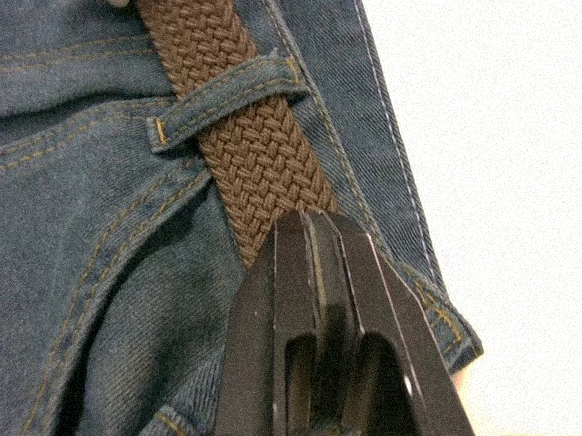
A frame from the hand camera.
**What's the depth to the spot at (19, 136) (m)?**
Estimated at 0.112 m.

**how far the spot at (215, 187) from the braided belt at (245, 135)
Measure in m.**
0.017 m or so.

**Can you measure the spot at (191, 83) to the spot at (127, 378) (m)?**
That's roughly 0.080 m.

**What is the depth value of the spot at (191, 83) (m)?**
About 0.106 m.

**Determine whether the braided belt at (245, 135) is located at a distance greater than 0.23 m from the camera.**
no

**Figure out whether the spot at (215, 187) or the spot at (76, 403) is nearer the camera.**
Pretty sure it's the spot at (76, 403).

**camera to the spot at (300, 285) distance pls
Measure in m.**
0.061 m, roughly.

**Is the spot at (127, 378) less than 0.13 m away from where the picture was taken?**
yes

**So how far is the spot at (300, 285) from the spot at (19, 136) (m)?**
Looks like 0.107 m.

